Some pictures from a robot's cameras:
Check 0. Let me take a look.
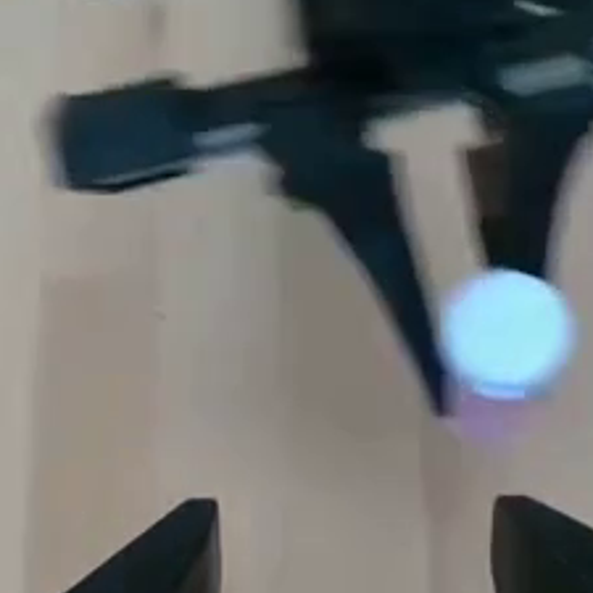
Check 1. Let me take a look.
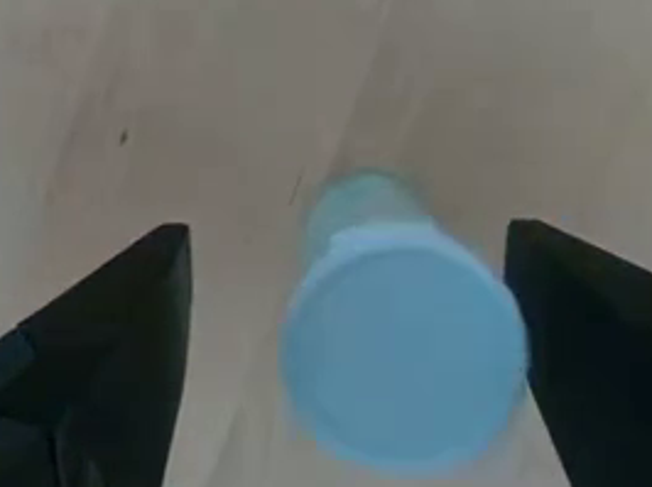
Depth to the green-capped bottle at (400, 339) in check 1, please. 83 mm
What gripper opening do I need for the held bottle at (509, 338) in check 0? 27 mm
